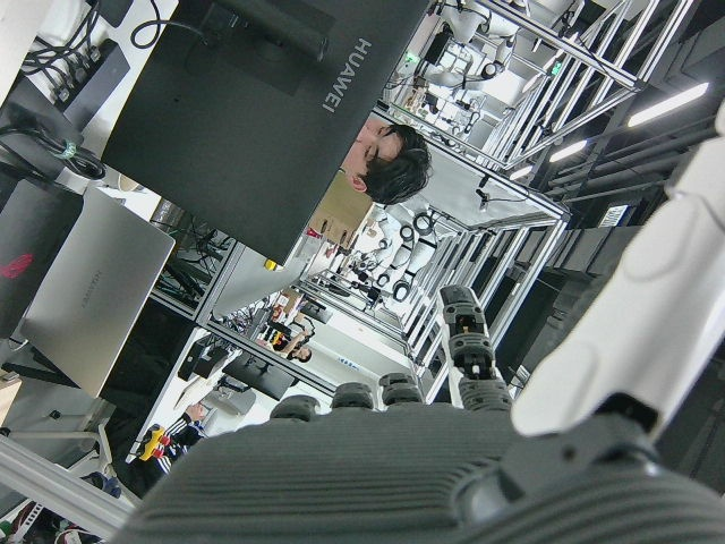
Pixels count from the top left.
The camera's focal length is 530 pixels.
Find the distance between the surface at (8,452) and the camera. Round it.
roughly 57 cm
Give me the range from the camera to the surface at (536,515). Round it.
roughly 7 cm
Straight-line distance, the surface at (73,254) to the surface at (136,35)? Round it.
roughly 39 cm
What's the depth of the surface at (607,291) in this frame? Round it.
roughly 9 cm
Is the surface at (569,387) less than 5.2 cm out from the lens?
no
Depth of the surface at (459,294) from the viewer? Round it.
roughly 22 cm
